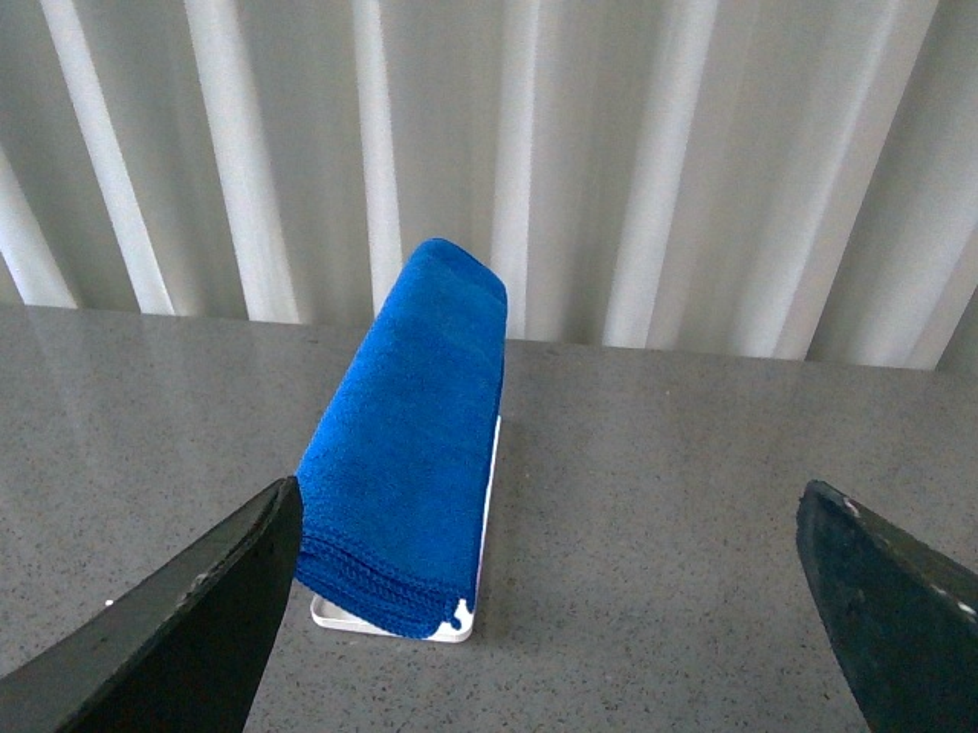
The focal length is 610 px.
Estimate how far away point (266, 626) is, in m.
0.088
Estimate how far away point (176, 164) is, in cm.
68.3
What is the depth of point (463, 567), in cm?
29.3
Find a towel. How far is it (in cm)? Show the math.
Location: (405, 435)
Opposite edges: (318, 425), (496, 448)
Size in pixels = √((496 − 318)² + (448 − 425)²) = 179 px
Actual size ≈ 10.6 cm
Depth = focal length × actual size ÷ size in pixels = 610 × 10.6 ÷ 179 = 36.1 cm
